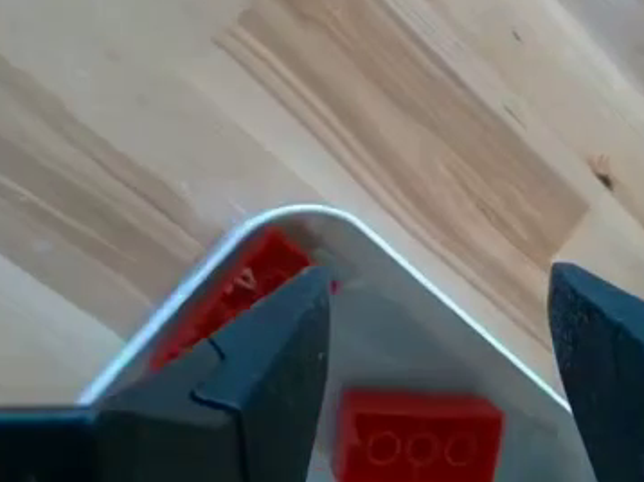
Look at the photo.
Measured along the approach axis, the fingertips are short of the red block near (418, 439) by 9 cm.
Seen from the hand camera, aiming at the red block near (418, 439) calls for a shift down.
